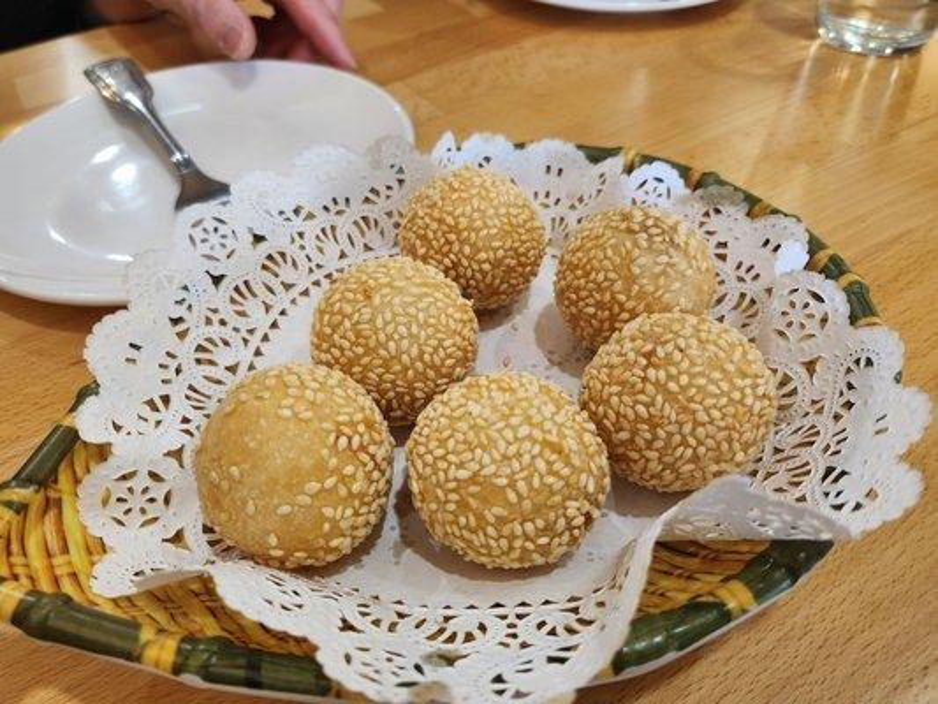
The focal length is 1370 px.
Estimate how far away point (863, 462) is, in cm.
36.4
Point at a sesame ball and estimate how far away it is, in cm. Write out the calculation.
Pixel: (507, 470)
Endpoints: (417, 419), (592, 520)
Size in the image = sqrt((592 - 417)^2 + (520 - 419)^2) = 202 px
Actual size ≈ 5.3 cm
Depth = focal length * actual size / size in the image = 1370 * 5.3 / 202 = 35.9 cm
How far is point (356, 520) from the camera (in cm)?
36.2
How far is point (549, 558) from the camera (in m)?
0.361
